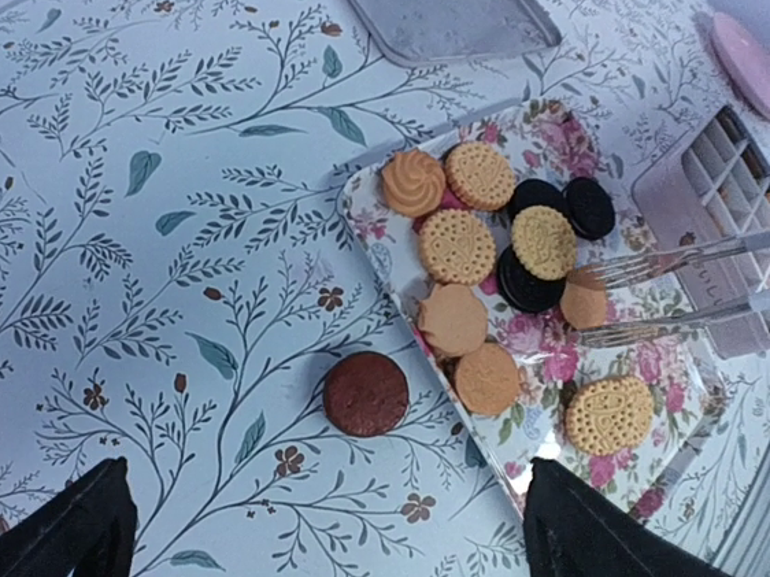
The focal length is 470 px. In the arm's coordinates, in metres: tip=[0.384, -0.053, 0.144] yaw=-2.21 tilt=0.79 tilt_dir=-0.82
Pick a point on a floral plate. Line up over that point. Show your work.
Floral plate: pixel (663, 451)
Spot straight below the gripper: (280, 444)
Error right in the picture: about 0.271 m
Error up in the picture: about -0.034 m
Picture right, in the arm's axes = (cos(yaw), sin(yaw)) = (cos(-2.21), sin(-2.21)) = (-0.597, -0.803)
Picture up, in the arm's axes = (-sin(yaw), cos(yaw)) = (0.803, -0.597)
Move = error right * picture right + error up * picture up = 0.271 * (-0.597, -0.803) + (-0.034) * (0.803, -0.597) = (-0.189, -0.197) m
Goal = tip + move = (0.384, -0.053) + (-0.189, -0.197) = (0.195, -0.250) m
Distance to move = sqrt((-0.189)^2 + (-0.197)^2) = 0.273 m
Already lined up (within 0.02 m)? 0.273 >= 0.02, so no
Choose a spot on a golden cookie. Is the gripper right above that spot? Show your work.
Golden cookie: pixel (585, 306)
Spot straight below the gripper: (280, 444)
Error right in the picture: about 0.191 m
Error up in the picture: about 0.073 m
Picture right, in the arm's axes = (cos(yaw), sin(yaw)) = (cos(-2.21), sin(-2.21)) = (-0.597, -0.803)
Picture up, in the arm's axes = (-sin(yaw), cos(yaw)) = (0.803, -0.597)
Move = error right * picture right + error up * picture up = 0.191 * (-0.597, -0.803) + 0.073 * (0.803, -0.597) = (-0.055, -0.197) m
Goal = tip + move = (0.384, -0.053) + (-0.055, -0.197) = (0.329, -0.250) m
Distance to move = sqrt((-0.055)^2 + (-0.197)^2) = 0.205 m
Lined up (within 0.02 m)? 0.205 >= 0.02, so no
